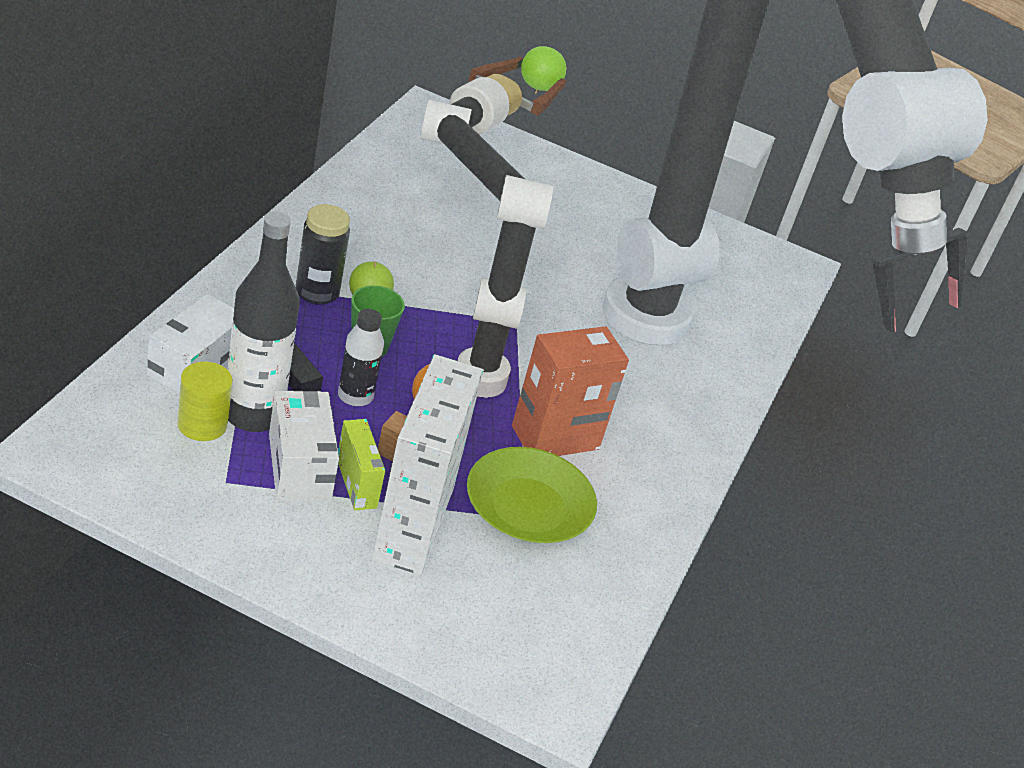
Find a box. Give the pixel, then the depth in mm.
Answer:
(570, 390), 1891 mm

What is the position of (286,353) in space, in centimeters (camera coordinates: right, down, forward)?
(-27.3, -3.7, 183.0)

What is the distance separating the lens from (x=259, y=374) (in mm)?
1831

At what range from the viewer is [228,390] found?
1833 mm

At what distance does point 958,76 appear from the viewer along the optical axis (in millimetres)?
1585

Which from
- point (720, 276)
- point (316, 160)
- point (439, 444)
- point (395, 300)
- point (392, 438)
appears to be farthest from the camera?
point (316, 160)

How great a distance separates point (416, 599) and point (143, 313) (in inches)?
35.26

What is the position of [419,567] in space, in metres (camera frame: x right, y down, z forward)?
(-0.108, 0.214, 1.762)

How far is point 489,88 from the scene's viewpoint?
2.12 metres

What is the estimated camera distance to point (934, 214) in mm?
1632

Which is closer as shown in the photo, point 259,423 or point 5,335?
point 259,423

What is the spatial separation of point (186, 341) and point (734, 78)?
0.78m

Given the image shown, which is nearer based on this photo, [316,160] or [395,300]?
[395,300]

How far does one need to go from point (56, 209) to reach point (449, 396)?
677 millimetres

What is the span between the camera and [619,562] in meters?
1.85

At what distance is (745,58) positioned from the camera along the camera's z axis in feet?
6.38

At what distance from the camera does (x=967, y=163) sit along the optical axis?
3.25 metres

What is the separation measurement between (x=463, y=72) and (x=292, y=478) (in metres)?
2.44

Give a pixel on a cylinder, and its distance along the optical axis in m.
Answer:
(204,401), 1.820 m
